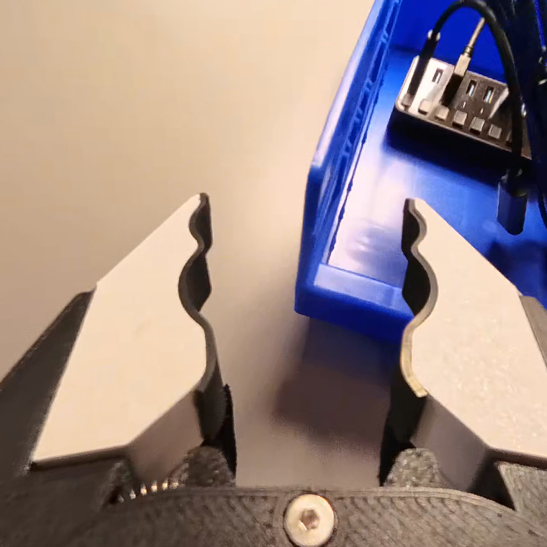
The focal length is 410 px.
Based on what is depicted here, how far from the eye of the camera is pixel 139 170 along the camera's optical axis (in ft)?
0.85

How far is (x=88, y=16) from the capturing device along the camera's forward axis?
0.33 m

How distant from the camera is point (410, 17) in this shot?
312 mm

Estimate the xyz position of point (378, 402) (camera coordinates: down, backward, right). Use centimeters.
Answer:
(6.1, -19.9, 5.1)

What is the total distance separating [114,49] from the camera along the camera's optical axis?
1.022ft

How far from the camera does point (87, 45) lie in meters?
0.31

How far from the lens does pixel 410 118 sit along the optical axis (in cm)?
26.5

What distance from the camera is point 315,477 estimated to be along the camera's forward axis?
7.24 inches

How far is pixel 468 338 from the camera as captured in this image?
0.263ft

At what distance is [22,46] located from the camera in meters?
0.31

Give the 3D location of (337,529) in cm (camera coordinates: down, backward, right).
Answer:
(3.1, -5.3, 0.8)

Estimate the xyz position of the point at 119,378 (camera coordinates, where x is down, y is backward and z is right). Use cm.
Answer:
(1.8, -7.7, -2.6)
